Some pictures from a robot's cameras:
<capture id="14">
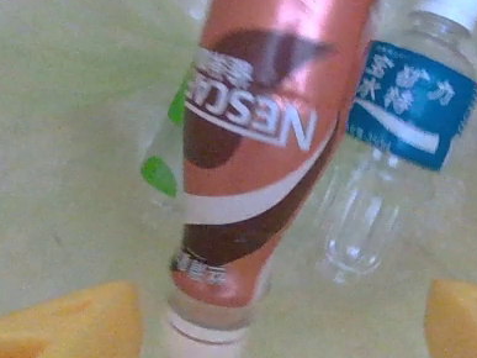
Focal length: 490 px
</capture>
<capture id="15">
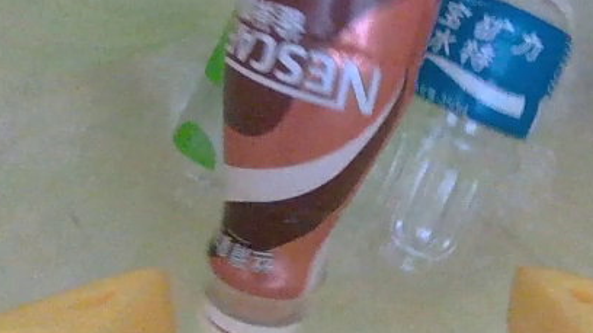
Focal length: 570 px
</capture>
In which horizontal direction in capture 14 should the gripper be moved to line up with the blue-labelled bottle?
right

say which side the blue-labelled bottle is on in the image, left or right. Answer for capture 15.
right

